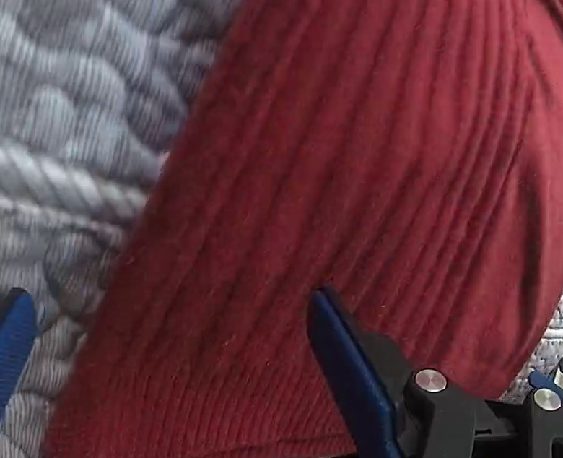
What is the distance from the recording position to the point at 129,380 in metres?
0.141

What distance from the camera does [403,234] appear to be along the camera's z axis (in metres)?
0.197

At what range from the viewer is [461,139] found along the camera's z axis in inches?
8.26

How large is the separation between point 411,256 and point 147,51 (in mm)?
150

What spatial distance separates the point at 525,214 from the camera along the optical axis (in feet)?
0.945

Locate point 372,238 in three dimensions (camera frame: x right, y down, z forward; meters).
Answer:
(0.038, 0.004, 0.184)

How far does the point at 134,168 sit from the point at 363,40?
99mm

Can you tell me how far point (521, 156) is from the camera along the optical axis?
0.867 ft

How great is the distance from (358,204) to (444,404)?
4.13 inches

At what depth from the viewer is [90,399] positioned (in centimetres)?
13.4

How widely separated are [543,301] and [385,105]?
28.0cm

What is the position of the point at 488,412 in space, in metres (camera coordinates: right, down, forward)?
(0.046, 0.039, 0.082)

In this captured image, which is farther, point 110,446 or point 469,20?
point 469,20

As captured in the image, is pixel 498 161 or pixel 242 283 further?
pixel 498 161

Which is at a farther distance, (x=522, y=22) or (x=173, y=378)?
(x=522, y=22)

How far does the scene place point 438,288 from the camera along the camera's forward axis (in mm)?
230

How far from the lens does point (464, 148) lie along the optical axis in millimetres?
212
